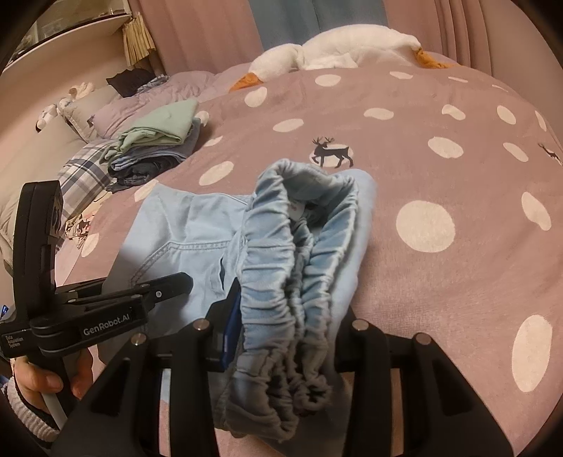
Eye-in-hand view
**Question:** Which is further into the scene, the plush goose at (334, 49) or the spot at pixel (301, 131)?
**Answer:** the plush goose at (334, 49)

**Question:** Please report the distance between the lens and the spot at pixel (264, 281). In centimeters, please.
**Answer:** about 9 centimeters

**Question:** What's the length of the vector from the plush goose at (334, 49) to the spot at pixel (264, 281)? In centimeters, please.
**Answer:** about 77 centimeters

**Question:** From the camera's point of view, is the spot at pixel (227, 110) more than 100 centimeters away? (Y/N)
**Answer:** N

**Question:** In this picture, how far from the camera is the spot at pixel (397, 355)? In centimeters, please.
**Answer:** about 6 centimeters

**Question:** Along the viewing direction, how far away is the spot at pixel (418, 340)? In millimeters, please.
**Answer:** about 65 millimeters

